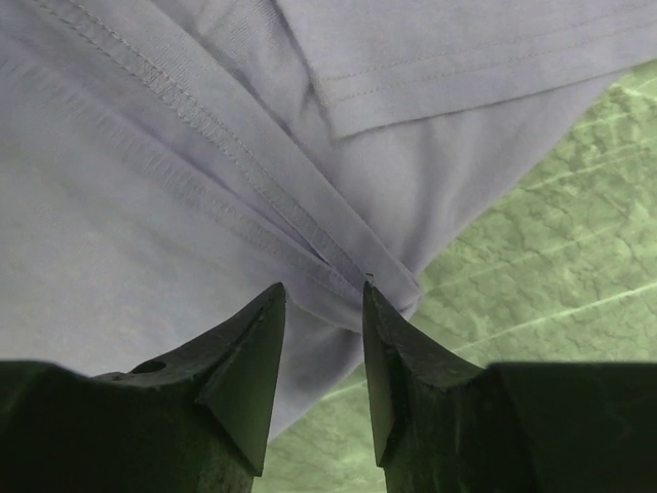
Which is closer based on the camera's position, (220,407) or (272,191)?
(220,407)

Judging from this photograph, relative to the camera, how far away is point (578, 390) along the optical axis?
32 millimetres

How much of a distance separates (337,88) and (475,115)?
0.053 meters

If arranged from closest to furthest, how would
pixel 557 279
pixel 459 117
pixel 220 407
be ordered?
pixel 220 407 < pixel 459 117 < pixel 557 279

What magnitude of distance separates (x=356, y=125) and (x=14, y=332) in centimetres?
14.8

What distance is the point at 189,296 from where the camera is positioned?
0.157m

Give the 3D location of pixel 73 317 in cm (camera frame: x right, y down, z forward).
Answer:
(-10.0, 2.8, 15.2)

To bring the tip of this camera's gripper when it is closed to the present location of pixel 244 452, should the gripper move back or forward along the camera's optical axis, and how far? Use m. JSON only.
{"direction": "back", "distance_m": 0.061}

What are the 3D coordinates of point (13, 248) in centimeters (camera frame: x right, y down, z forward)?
(-11.1, 0.1, 13.7)

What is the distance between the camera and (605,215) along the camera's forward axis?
182 millimetres

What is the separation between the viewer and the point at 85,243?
14.3cm

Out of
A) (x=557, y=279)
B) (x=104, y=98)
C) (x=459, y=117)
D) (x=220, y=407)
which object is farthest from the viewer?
(x=557, y=279)

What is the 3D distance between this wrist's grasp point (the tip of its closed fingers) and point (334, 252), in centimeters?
2.0

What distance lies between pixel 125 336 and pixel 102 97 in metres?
0.090

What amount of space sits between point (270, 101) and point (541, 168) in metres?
0.113

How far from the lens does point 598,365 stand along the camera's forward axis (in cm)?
3.4

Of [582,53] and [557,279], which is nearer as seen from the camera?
[582,53]

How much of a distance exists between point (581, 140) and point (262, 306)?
0.474ft

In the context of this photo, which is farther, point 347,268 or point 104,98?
point 347,268

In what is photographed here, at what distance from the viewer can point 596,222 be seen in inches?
7.20

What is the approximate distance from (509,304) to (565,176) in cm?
6.4

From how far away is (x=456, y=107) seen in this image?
143mm

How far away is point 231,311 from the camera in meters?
0.163

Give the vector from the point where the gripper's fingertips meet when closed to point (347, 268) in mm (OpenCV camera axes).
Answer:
(10, -9, 15)

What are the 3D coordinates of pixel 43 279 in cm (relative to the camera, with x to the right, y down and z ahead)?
(-10.6, 1.3, 14.4)

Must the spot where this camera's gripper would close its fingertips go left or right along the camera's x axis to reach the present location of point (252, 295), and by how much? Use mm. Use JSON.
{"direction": "left", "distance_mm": 29}

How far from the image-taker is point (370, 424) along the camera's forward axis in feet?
0.694
